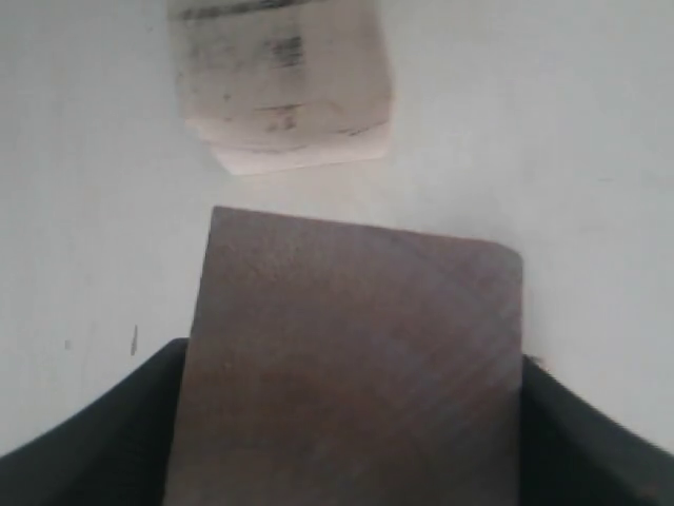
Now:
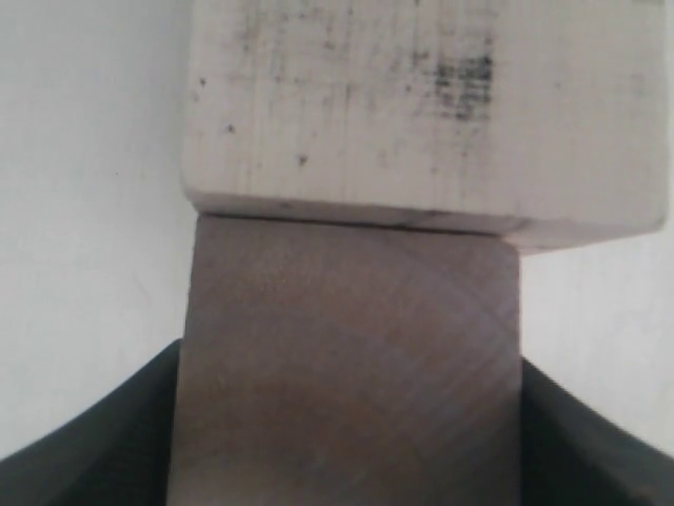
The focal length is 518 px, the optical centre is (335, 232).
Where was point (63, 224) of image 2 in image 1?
[165, 189]
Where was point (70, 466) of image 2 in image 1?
on the gripper
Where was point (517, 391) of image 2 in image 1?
on the gripper
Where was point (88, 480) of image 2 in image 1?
on the gripper
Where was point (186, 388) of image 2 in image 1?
moved
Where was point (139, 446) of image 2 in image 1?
on the gripper
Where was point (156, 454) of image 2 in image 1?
on the gripper
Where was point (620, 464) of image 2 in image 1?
on the gripper
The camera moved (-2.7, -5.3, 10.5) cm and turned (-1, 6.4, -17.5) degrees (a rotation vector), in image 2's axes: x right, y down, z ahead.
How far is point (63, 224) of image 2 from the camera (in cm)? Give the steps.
Same point in image 1: (165, 189)
Lens distortion: small
Corrected for the turn = (165, 189) rotated by (1, -6.4, 17.5) degrees = (122, 118)
Disparity in y = 118 - 224 = -106 px
Pixels from centre = 118 - 232 = -114 px
Depth = (focal length * move down - pixels from centre * move ahead) / disparity = (518 * (-5.3) - (-114) * 10.5) / (-106) = (-2745.4 - (-1197)) / (-106) = -1548.4 / (-106) = 14.6 cm
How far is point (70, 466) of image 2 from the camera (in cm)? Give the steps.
Same point in image 1: it moves with the camera, so can't triangulate
Depth: about 6.9 cm
